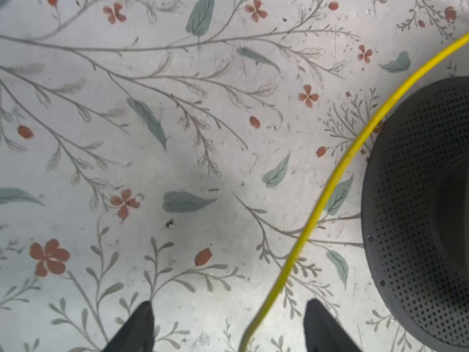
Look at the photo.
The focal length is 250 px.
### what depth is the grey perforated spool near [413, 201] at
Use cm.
17.7

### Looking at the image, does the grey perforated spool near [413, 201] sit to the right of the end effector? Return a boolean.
True

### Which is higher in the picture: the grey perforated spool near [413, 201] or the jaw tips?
The grey perforated spool near [413, 201]

